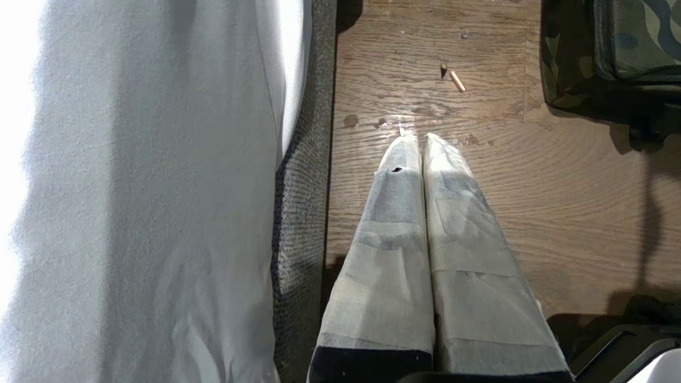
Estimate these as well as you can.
distance from the surface at x=231, y=377 to the surface at x=317, y=133 is roughly ten inches
From where the picture was taken, the surface at x=673, y=252 is about twenty-four inches away.
Looking through the camera, the surface at x=505, y=164 is about twenty-five inches away.
The real-world distance between the surface at x=673, y=252 and the surface at x=446, y=64 is approximately sixteen inches.
The camera sees the surface at x=337, y=63 at a depth of twenty-six inches.
The depth of the surface at x=446, y=64 is twenty-six inches.
